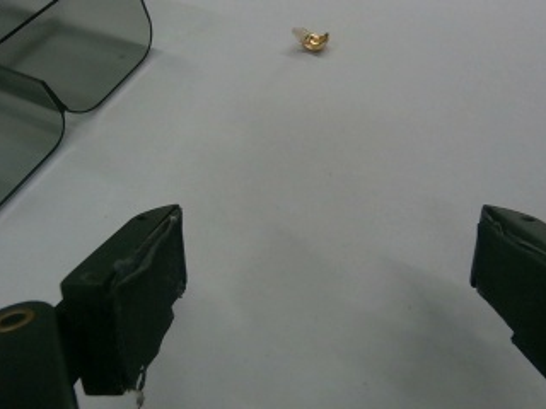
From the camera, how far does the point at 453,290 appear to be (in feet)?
0.38

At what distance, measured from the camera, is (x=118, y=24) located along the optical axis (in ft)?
0.66

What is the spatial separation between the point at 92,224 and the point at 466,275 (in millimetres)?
132

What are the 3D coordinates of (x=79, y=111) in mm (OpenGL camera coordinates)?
(-85, 41, -169)

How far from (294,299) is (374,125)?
0.08 meters

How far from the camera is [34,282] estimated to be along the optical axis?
131mm

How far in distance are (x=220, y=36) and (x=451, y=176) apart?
0.13 metres

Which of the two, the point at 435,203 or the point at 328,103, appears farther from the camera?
the point at 328,103

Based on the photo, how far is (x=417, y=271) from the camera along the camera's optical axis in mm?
119

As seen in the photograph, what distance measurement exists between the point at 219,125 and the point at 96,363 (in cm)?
11.2

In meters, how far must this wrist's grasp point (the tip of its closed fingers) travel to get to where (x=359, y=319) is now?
0.03

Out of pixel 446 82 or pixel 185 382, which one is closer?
pixel 185 382

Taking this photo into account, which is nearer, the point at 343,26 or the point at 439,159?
the point at 439,159

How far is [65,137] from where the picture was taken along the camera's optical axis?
162 millimetres

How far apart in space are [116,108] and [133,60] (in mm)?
31

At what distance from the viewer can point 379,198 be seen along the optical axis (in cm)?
13.4

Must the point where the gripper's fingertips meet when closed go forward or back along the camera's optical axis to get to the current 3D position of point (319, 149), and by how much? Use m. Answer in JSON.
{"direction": "forward", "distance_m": 0.036}

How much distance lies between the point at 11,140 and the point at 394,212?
160mm

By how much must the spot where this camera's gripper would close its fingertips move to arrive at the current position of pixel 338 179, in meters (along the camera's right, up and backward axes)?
(0.009, 0.016, -0.028)

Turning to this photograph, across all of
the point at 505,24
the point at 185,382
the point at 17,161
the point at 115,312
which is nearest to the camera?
the point at 115,312

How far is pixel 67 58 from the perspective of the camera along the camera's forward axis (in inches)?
7.41

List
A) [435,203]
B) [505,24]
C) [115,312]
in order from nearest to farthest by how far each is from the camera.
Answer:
[115,312] → [435,203] → [505,24]

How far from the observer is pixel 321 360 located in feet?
0.36

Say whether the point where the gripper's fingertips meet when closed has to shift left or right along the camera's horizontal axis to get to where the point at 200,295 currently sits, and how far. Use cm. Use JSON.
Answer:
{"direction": "left", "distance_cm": 3.9}

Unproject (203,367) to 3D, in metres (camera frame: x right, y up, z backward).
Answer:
(-0.020, -0.049, -0.112)

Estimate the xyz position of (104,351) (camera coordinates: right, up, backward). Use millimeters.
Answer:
(-28, -25, -64)

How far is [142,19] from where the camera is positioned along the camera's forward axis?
0.20 metres
